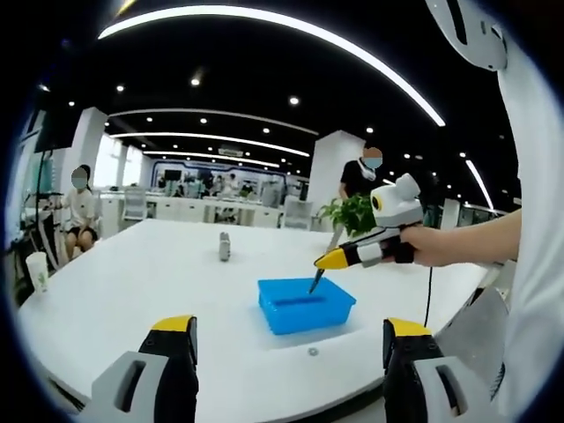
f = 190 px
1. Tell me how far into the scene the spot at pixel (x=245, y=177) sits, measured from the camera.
About 207.7 inches
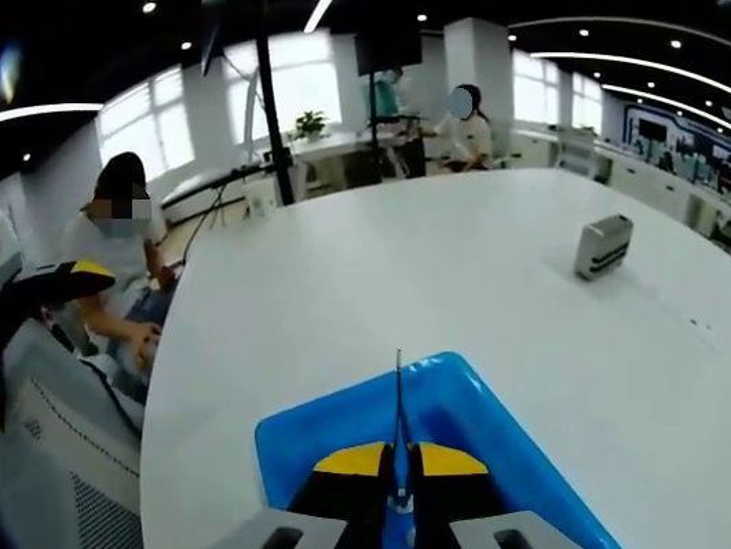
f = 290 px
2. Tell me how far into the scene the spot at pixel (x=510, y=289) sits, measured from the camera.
About 11.1 inches
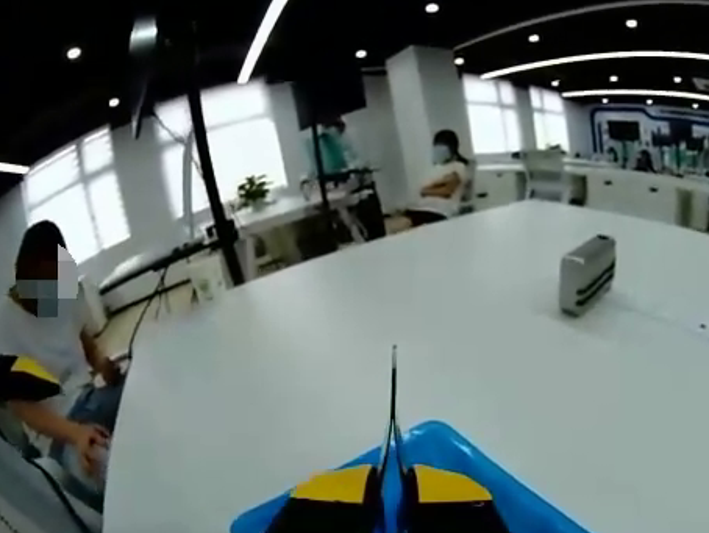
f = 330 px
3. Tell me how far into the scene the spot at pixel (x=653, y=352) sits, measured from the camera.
About 8.1 inches
